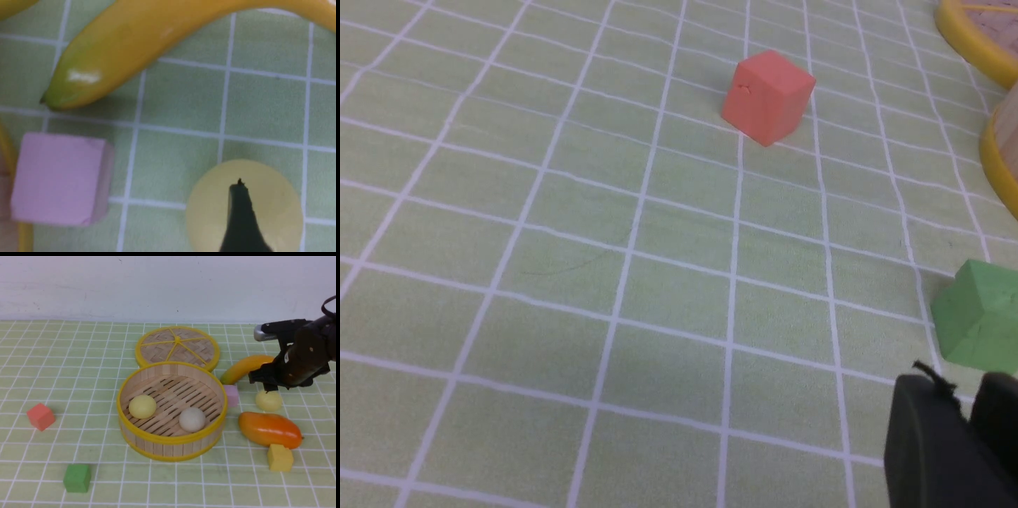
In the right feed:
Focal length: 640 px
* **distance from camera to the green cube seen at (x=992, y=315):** 26.5 centimeters
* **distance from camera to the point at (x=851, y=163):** 38.4 centimeters
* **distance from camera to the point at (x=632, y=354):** 24.7 centimeters
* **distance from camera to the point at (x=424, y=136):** 30.4 centimeters
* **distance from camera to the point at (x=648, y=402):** 23.4 centimeters
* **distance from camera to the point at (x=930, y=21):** 58.9 centimeters
